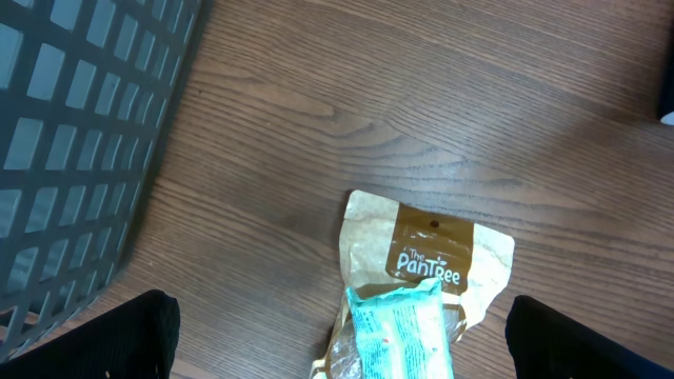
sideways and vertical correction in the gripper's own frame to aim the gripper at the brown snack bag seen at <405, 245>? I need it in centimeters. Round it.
right 6 centimeters, down 9 centimeters
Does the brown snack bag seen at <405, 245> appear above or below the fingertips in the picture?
above
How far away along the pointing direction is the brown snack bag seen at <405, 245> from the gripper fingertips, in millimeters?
roughly 165 millimeters
